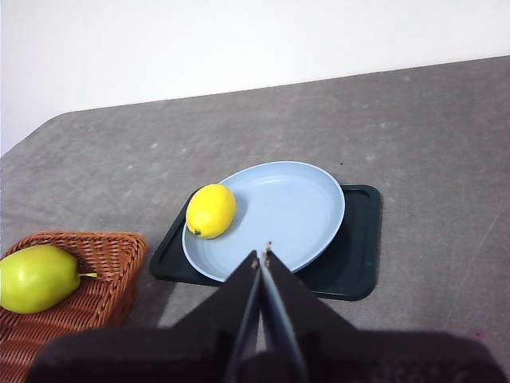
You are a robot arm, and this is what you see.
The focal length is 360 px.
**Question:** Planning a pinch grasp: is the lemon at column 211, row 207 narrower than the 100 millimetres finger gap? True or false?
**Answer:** True.

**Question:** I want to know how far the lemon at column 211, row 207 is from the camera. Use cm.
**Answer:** Around 42.3 centimetres.

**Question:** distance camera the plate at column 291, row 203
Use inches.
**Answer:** Around 18.0 inches.

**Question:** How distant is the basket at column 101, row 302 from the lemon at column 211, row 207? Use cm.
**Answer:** Around 15.0 centimetres.

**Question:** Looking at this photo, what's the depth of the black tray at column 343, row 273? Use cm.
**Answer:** Around 36.7 centimetres.

